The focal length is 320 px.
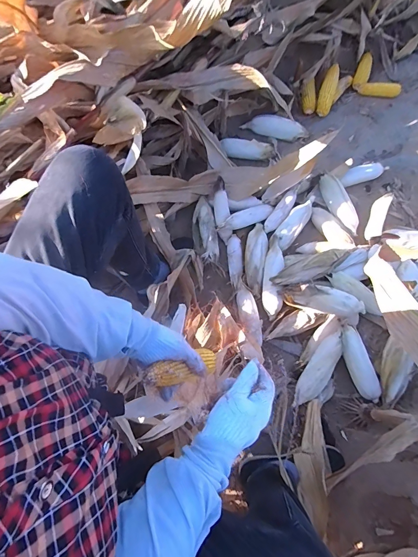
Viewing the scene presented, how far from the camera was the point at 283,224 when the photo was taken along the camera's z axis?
0.99m

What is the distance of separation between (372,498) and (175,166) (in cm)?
101.6

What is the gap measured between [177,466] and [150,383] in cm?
15.0

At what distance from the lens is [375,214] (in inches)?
38.98

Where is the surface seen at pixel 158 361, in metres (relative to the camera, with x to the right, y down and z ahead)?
(-0.085, 0.141, 0.544)

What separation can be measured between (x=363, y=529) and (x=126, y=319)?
2.298 feet

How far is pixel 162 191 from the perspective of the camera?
0.95 metres

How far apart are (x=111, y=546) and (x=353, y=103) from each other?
1438 mm

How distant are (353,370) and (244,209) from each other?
567 mm

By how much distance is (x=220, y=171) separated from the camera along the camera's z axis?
40.18 inches

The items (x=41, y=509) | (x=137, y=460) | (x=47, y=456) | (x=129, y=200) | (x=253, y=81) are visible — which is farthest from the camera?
(x=253, y=81)

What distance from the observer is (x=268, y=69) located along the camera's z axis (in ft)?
3.50

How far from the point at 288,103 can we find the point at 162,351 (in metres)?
1.00

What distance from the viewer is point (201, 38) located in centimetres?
100.9

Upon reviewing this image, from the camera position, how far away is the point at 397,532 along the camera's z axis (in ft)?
2.23

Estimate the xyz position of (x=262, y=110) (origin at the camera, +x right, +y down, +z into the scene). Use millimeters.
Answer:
(191, -598, 1145)

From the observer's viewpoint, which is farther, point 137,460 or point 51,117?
point 51,117

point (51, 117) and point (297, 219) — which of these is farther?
point (297, 219)

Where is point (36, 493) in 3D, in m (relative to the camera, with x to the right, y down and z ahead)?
(-0.127, 0.160, 0.238)

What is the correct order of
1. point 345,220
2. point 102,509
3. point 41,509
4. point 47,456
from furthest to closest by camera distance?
point 345,220
point 102,509
point 47,456
point 41,509

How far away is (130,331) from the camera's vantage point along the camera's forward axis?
1.623 ft

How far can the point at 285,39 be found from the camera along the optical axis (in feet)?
3.44

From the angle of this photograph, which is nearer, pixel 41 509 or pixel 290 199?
pixel 41 509
